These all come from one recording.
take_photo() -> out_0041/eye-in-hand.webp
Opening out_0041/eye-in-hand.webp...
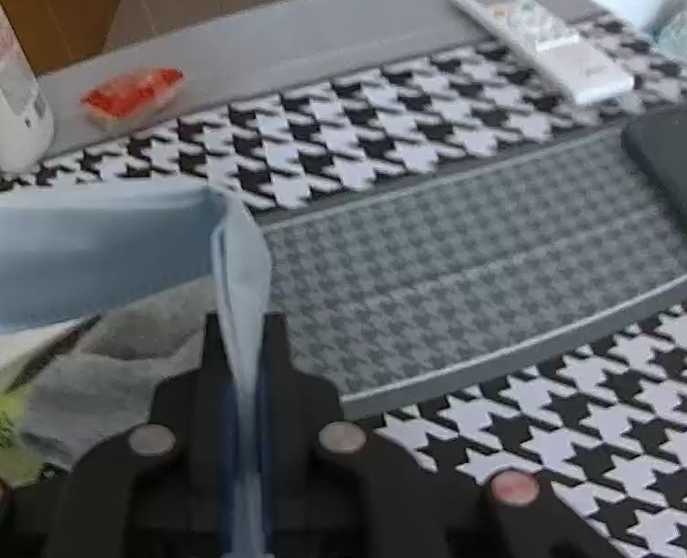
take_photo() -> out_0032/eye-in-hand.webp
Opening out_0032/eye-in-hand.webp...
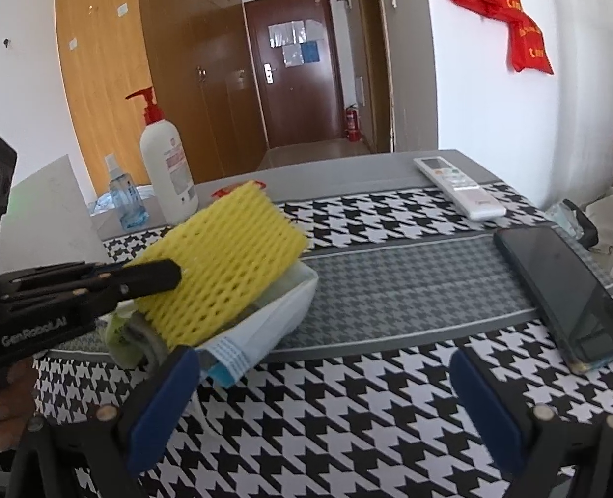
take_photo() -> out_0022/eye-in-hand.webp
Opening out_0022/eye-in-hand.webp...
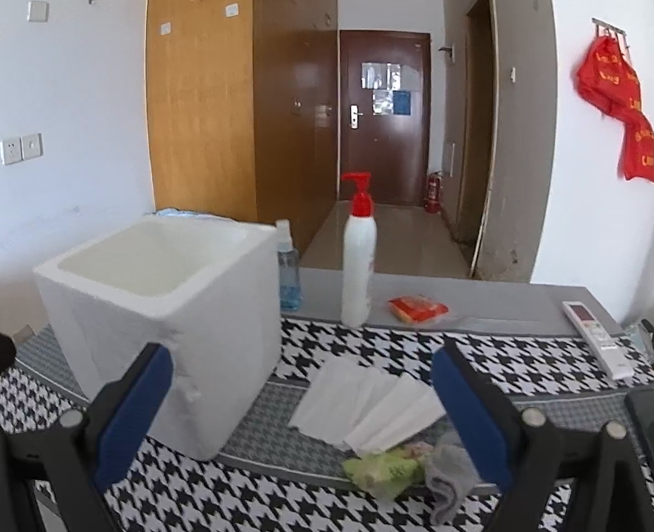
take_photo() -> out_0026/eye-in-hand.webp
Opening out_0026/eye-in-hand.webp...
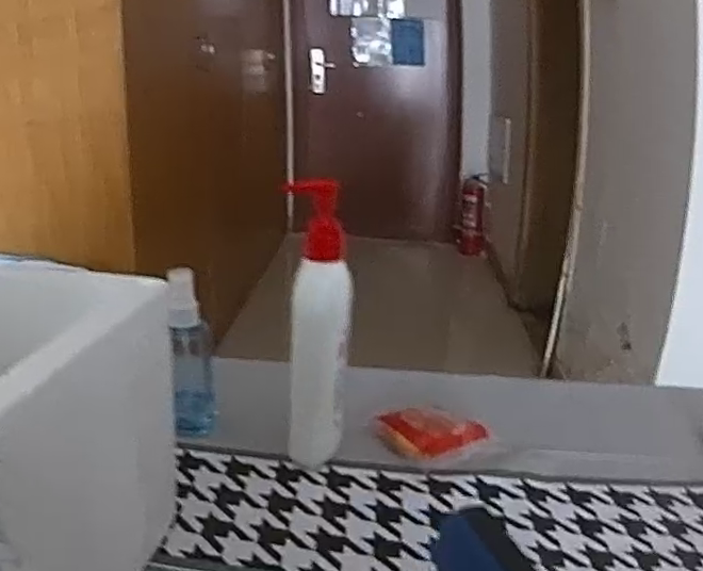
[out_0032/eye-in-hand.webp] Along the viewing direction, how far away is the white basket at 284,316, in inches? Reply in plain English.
The distance from the camera to the white basket at 284,316 is 6.3 inches.
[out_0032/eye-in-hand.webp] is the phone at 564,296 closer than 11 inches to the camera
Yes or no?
yes
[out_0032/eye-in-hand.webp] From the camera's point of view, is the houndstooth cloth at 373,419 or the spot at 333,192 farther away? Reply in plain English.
Of the spot at 333,192 and the houndstooth cloth at 373,419, the more distant from the viewpoint is the spot at 333,192.
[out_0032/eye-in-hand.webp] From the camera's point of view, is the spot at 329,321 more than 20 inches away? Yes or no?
no
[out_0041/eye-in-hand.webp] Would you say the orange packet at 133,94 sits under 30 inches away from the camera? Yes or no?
yes
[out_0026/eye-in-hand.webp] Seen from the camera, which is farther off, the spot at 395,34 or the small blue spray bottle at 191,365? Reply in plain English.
As for the spot at 395,34 and the small blue spray bottle at 191,365, the farther away is the spot at 395,34.
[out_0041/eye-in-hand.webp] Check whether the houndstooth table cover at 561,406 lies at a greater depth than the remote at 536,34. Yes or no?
no
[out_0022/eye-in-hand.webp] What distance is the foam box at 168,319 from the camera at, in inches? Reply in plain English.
Along the camera's viewing axis, the foam box at 168,319 is 7.2 inches out.
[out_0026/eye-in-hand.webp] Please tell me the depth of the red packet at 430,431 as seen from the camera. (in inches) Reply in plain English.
The red packet at 430,431 has a depth from the camera of 18.6 inches.
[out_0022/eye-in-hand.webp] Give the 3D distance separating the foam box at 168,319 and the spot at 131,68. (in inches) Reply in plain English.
Taking depth into account, the foam box at 168,319 and the spot at 131,68 are 63.2 inches apart.
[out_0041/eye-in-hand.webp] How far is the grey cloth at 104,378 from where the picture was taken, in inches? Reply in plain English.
The grey cloth at 104,378 appears at a camera distance of 6.9 inches.
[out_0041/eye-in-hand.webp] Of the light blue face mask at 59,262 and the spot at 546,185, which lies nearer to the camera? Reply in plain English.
Between the light blue face mask at 59,262 and the spot at 546,185, the one more in the foreground is the light blue face mask at 59,262.
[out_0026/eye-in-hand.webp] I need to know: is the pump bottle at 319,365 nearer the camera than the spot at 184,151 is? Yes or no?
yes
